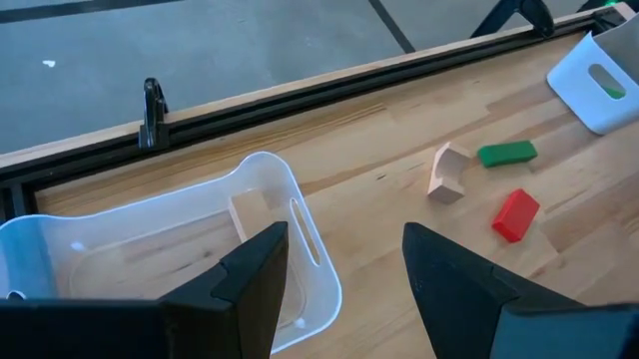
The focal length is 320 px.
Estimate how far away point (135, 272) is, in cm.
27.6
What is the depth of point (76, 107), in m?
1.267
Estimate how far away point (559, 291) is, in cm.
35.6
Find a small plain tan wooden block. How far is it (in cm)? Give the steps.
Pixel: (451, 155)
Edge pixels: (443, 203), (454, 145)
Size in the image = sqrt((454 - 443)**2 + (203 - 145)**2) = 59 px
Physical size ~ 6.7 cm
Depth = focal length * physical size / size in the image = 320 * 6.7 / 59 = 36.3 cm
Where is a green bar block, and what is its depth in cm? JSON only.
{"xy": [504, 154], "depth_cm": 40.4}
